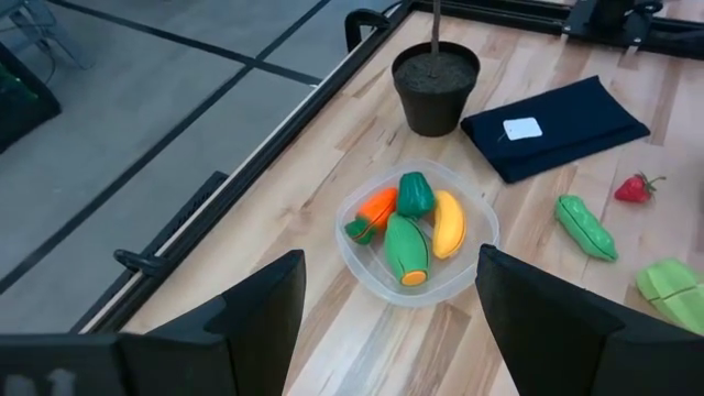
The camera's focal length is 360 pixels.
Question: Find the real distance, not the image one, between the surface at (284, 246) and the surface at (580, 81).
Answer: 523 mm.

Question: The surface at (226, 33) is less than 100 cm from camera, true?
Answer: No.

